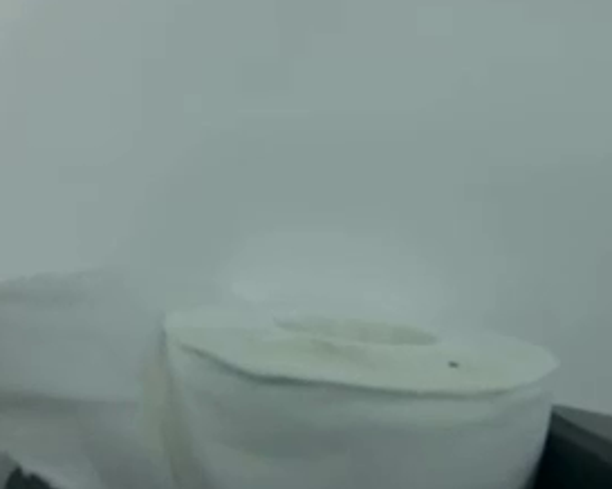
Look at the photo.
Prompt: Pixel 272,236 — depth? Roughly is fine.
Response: About 18 centimetres from the camera.

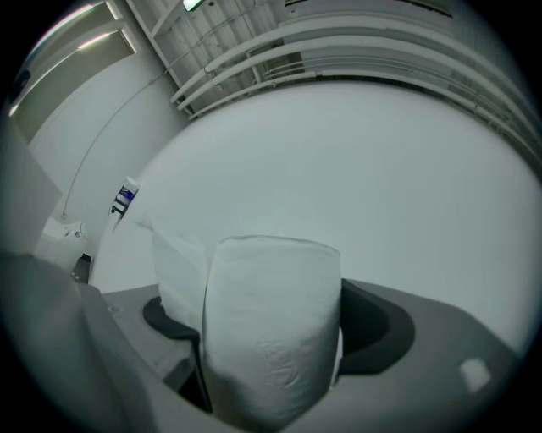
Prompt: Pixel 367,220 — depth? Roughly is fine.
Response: About 16 centimetres from the camera.

